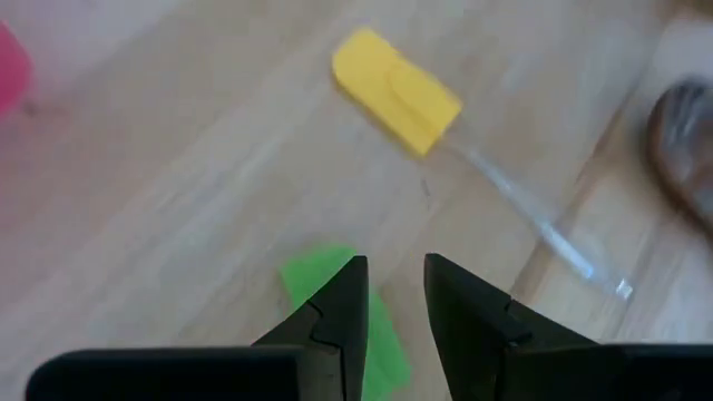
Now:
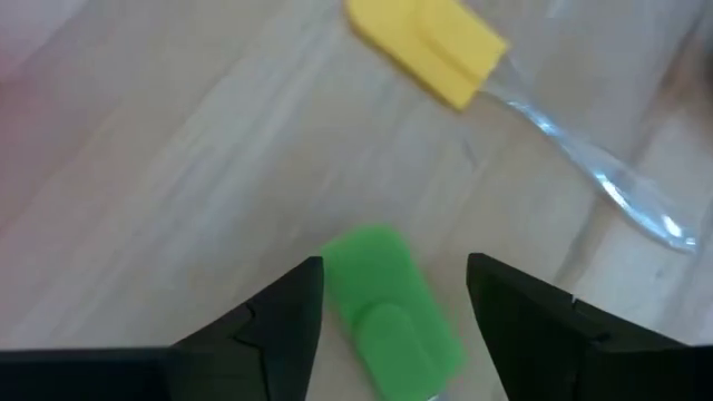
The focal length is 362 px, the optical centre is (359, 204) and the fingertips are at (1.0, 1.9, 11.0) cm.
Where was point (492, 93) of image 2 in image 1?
[449, 144]
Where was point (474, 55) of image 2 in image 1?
[434, 112]
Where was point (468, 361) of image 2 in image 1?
[412, 371]
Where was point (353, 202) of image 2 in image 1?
[322, 225]
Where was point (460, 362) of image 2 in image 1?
[406, 370]
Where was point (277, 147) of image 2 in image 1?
[262, 175]
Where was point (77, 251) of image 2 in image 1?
[77, 249]
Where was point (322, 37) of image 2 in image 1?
[311, 88]
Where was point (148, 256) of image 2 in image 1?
[139, 260]
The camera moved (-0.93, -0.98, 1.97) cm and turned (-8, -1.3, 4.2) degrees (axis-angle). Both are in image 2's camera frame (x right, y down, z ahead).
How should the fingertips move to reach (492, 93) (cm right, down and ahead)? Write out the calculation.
Match in image 1: (449, 144)
Lens distortion: small
With the camera's turn undone = (449, 144) rotated by (8, 1.3, -4.2) degrees = (454, 83)
Disparity in x = 454 - 492 = -38 px
Pixels from centre = 454 - 359 = 95 px
Depth = (focal length * move right - pixels from centre * move ahead) / disparity = (362 * (-0.93) - 95 * 1.97) / (-38) = (-336.66 - 187.15) / (-38) = -523.81 / (-38) = 13.8 cm
Right of the camera = (x - centre x) * depth / focal length = (492 - 359) * 13.8 / 362 = 5.1 cm
Down from the camera = (y - centre y) * depth / focal length = (93 - 204) * 13.8 / 362 = -4.2 cm
From the fingertips = (right, down, depth) - fingertips = (5.1, -4.2, 13.8) - (1.0, 1.9, 11.0) = (4.1, -6.1, 2.8) cm
Is that point where the fingertips would close? no
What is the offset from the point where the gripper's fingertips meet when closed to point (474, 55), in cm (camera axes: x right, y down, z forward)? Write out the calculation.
Match in image 1: (434, 112)
Lens distortion: small
With the camera's turn undone = (434, 112) rotated by (8, 1.3, -4.2) degrees = (437, 49)
Disparity in x = 437 - 474 = -37 px
Pixels from centre = 437 - 359 = 78 px
Depth = (focal length * move right - pixels from centre * move ahead) / disparity = (362 * (-0.93) - 78 * 1.97) / (-37) = (-336.66 - 153.66) / (-37) = -490.32 / (-37) = 13.3 cm
Right of the camera = (x - centre x) * depth / focal length = (474 - 359) * 13.3 / 362 = 4.2 cm
Down from the camera = (y - centre y) * depth / focal length = (55 - 204) * 13.3 / 362 = -5.5 cm
From the fingertips = (right, down, depth) - fingertips = (4.2, -5.5, 13.3) - (1.0, 1.9, 11.0) = (3.2, -7.4, 2.3) cm
Is that point where the fingertips would close? no
